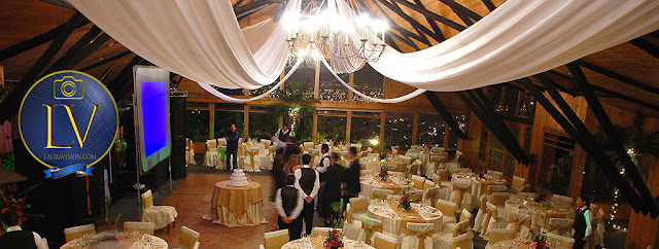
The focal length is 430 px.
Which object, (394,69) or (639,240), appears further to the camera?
(639,240)

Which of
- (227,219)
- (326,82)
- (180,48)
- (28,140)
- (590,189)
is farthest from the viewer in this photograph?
(326,82)

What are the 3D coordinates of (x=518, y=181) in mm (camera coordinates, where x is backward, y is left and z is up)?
(-9398, -4116, -1245)

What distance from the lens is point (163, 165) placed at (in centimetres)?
1055

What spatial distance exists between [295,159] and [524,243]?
3.44 m

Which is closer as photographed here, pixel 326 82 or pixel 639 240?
pixel 639 240

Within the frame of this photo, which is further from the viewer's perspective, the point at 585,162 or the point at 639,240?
the point at 585,162

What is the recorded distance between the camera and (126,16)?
194 centimetres

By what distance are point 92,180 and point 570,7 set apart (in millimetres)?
7607

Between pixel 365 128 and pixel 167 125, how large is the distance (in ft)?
27.1

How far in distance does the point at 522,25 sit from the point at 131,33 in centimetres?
190

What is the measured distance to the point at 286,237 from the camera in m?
5.52

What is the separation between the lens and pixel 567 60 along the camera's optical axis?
7.07 feet

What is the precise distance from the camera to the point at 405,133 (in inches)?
594

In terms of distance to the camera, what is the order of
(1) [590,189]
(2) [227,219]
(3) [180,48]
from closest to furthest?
(3) [180,48]
(2) [227,219]
(1) [590,189]

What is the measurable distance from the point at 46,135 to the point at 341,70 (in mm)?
5111

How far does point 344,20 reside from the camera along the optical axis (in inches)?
197

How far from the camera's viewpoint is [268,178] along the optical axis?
11.6 m

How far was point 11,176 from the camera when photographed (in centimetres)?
573

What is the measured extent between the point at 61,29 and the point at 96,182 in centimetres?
340

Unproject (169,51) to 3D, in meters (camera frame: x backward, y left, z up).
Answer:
(-2.49, 0.92, 0.42)

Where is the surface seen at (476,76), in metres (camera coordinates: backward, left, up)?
(-2.76, -0.94, 0.31)

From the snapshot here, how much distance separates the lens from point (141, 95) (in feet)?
19.7
